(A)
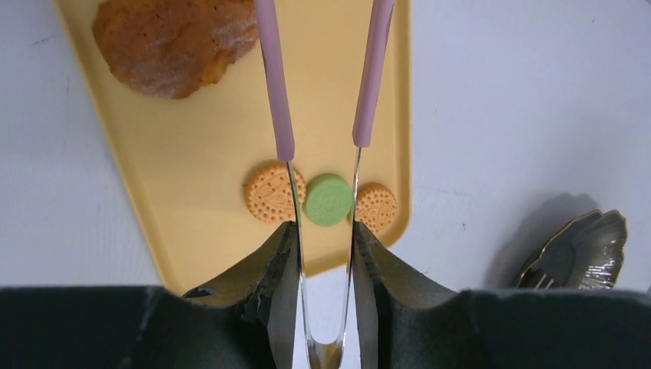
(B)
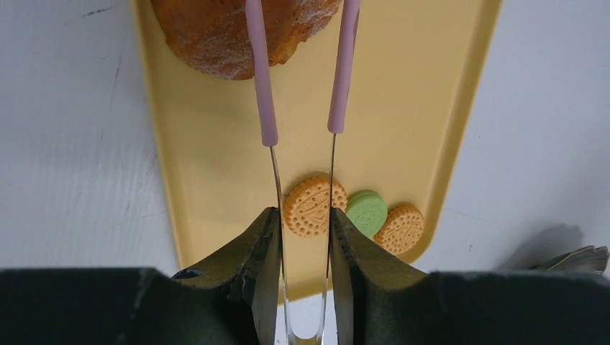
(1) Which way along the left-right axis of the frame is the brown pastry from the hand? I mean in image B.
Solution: left
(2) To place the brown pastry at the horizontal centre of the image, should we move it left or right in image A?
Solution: right
